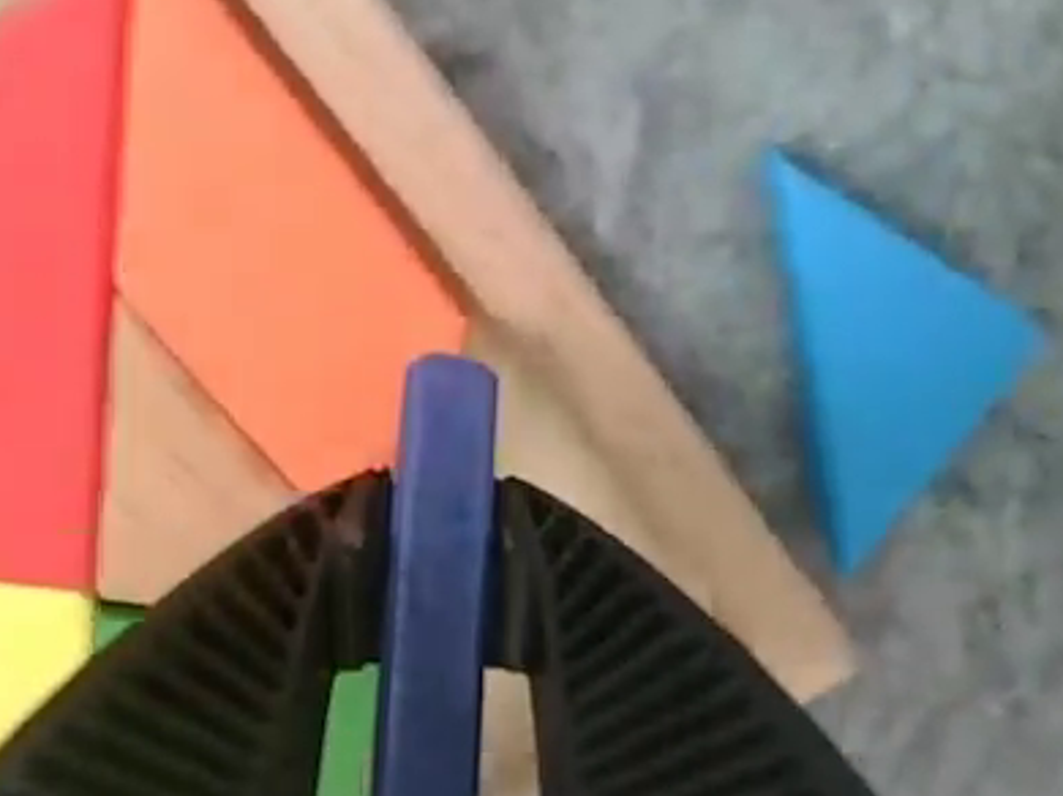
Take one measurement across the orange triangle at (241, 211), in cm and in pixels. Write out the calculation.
Real size: about 2.9 cm
Edge pixels: (126, 303), (340, 134)
Apparent size = sqrt((340 - 126)^2 + (303 - 134)^2) = 273 px
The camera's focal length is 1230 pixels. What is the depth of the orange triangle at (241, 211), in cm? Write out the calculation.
Distance from the camera = focal length * real size / apparent size = 1230 * 2.9 / 273 = 13.1 cm
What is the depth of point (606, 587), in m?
0.11
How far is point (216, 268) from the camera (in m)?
0.13
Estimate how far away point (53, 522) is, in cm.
13.5
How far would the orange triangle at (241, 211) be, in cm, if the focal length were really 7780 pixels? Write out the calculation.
Distance from the camera = focal length * real size / apparent size = 7780 * 2.9 / 273 = 82.6 cm
